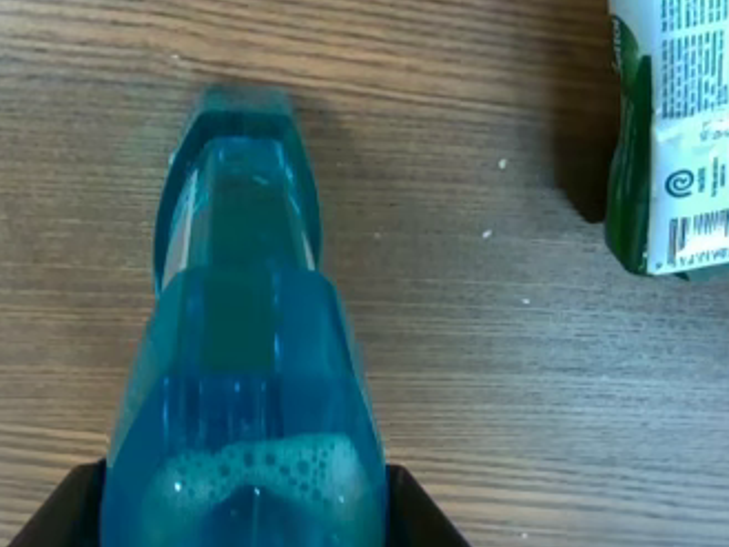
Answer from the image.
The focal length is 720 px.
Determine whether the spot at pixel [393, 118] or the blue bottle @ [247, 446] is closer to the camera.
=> The blue bottle @ [247, 446] is in front.
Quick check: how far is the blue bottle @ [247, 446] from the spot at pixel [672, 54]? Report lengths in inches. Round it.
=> Looks like 6 in.
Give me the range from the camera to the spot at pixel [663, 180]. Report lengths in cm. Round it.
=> Roughly 19 cm from the viewpoint.
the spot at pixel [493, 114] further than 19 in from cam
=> No.
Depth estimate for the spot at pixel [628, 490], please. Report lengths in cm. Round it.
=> That's 29 cm.
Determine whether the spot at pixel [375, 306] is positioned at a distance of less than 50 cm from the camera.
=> Yes.
